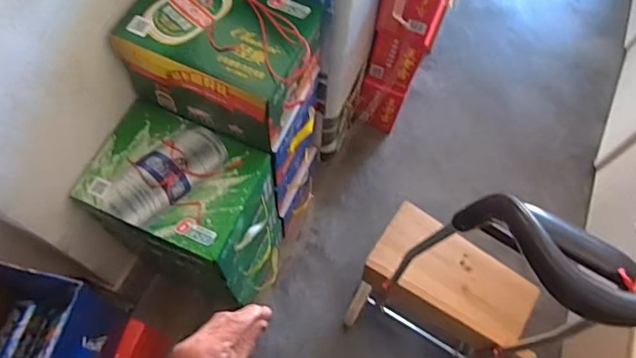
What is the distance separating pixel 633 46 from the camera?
1587 mm

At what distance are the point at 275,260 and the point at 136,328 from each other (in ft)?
1.192

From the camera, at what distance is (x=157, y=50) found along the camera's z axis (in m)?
0.728

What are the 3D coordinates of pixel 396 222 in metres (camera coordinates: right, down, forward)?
(0.185, 0.099, 1.180)

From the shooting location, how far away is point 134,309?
1242 millimetres

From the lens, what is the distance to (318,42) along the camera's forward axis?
861 millimetres

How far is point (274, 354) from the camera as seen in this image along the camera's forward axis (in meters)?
1.251

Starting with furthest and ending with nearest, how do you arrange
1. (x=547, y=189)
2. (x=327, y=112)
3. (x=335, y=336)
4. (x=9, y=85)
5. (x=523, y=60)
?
(x=523, y=60)
(x=547, y=189)
(x=335, y=336)
(x=327, y=112)
(x=9, y=85)

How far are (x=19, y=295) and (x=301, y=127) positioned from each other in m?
0.599

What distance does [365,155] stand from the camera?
1.453 metres

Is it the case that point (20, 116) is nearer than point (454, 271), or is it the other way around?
point (20, 116)

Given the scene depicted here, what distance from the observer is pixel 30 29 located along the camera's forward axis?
0.610 m

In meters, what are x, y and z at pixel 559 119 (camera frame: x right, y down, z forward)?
(0.747, -0.185, 1.525)

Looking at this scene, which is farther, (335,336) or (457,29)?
(457,29)

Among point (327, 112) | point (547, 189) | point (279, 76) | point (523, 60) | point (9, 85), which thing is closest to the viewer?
point (9, 85)

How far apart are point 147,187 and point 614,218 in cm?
108.4

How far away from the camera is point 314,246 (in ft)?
4.492

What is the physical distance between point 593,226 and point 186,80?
1.083 m

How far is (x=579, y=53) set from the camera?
5.435 ft

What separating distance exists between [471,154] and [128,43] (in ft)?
3.553

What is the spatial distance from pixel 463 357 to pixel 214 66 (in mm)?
899

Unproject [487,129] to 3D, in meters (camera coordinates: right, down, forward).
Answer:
(0.526, -0.155, 1.534)

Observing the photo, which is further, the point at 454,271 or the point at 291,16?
the point at 454,271
